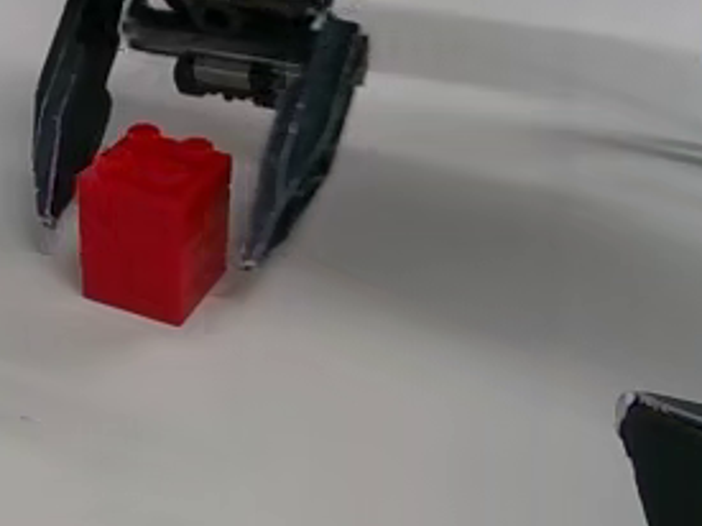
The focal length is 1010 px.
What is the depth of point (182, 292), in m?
0.26
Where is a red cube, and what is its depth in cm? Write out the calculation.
Pixel: (156, 190)
Endpoints: (147, 314), (157, 128)
Size in the image = sqrt((157 - 147)^2 + (314 - 128)^2) = 186 px
Physical size: about 4.9 cm
Depth = focal length * physical size / size in the image = 1010 * 4.9 / 186 = 26.6 cm
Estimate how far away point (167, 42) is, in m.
0.29
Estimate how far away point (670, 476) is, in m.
0.09
